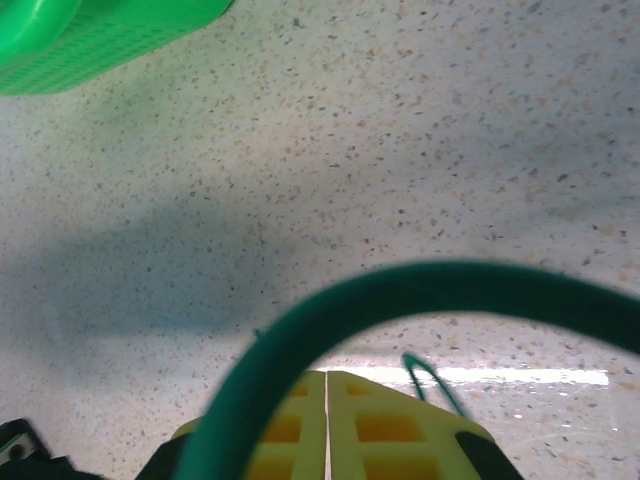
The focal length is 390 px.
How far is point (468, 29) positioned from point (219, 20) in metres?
0.127

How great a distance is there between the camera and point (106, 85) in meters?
0.258

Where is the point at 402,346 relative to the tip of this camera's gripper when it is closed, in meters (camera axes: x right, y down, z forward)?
(0.035, 0.012, 0.085)

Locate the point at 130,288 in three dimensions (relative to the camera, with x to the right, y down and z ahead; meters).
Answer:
(-0.137, 0.032, 0.280)

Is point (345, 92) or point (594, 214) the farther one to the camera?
point (345, 92)

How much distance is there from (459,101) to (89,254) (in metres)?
0.285

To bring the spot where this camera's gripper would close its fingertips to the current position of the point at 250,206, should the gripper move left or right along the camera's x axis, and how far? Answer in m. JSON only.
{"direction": "left", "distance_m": 0.039}

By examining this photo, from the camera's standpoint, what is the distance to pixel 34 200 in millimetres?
333

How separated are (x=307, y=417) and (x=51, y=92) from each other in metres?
0.289

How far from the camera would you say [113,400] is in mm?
318

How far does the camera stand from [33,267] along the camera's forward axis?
1.162ft

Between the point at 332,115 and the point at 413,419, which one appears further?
the point at 332,115

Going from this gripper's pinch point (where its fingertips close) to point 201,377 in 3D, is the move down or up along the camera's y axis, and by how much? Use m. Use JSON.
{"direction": "down", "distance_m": 0.052}

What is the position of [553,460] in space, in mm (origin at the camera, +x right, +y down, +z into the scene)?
(91, 85, 152)

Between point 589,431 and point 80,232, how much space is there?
338 mm

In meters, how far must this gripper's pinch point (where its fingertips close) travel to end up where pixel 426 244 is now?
0.090

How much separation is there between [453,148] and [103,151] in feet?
0.777

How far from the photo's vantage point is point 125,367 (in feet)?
0.985

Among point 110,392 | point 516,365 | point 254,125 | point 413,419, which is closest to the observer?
point 413,419

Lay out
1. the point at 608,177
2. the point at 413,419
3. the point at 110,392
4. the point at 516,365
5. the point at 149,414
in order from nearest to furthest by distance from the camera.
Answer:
the point at 413,419 < the point at 608,177 < the point at 516,365 < the point at 149,414 < the point at 110,392

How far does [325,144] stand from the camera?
0.596ft

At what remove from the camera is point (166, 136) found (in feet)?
0.773

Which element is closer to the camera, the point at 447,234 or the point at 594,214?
the point at 594,214

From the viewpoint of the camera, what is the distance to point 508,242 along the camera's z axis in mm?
148

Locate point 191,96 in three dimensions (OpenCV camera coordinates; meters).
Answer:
(-0.073, -0.083, 0.220)

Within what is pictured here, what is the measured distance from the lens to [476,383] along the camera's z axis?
0.163 metres

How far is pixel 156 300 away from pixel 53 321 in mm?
157
